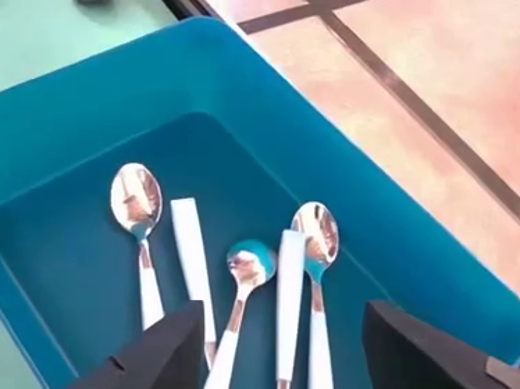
Input: Suppose you drive the end effector forward by 8 centimetres. Would you still come up short of the shiny spoon at (135, 193)? Answer yes or no.
Output: Yes.
Input: gripper has to go right for the shiny spoon at (135, 193)? Answer yes or no.
Output: No.
